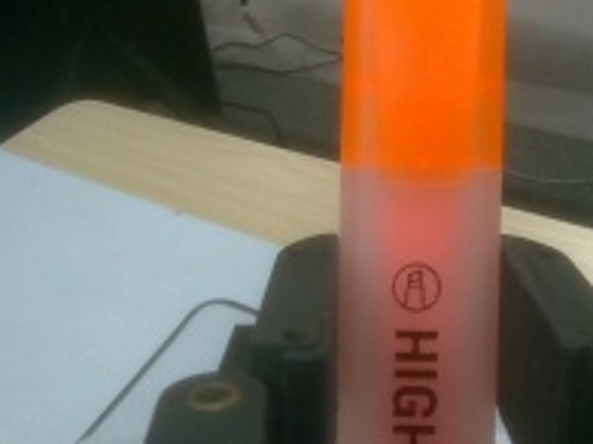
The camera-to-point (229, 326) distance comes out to 0.302 meters.
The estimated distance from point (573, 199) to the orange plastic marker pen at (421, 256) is 1.420 meters.
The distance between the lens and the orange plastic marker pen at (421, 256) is 0.080 meters.
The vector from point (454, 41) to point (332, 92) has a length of 1.775 meters.
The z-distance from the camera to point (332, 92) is 1.823 meters.
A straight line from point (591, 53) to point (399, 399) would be 1.996 meters long.
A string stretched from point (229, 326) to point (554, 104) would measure 1.552 meters.
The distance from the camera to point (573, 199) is 1.376 meters.
